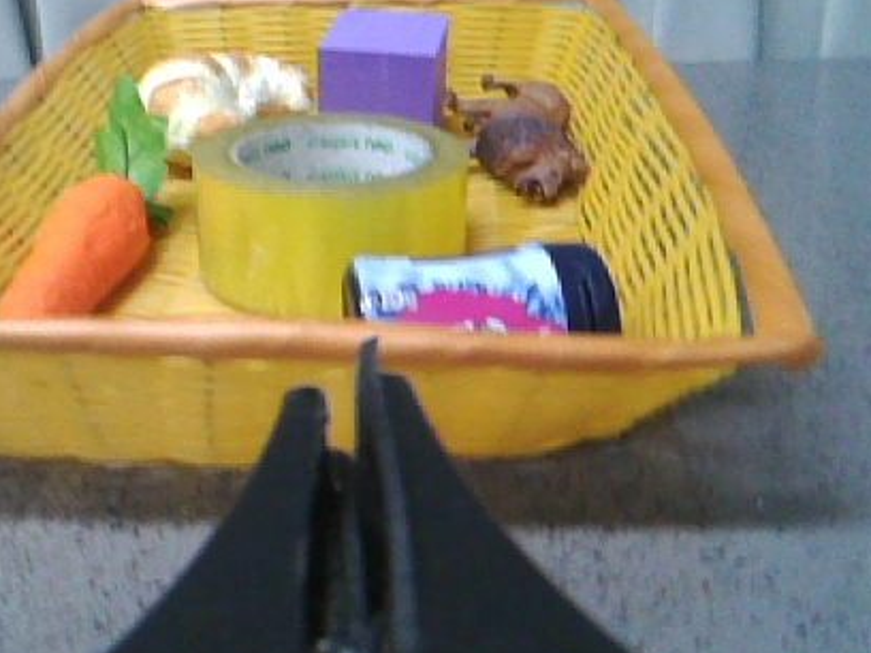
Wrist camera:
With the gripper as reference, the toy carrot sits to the left.
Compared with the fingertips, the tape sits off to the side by 0.015 m to the left.
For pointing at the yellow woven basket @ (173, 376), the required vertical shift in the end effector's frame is down.
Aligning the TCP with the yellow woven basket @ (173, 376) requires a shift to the left.
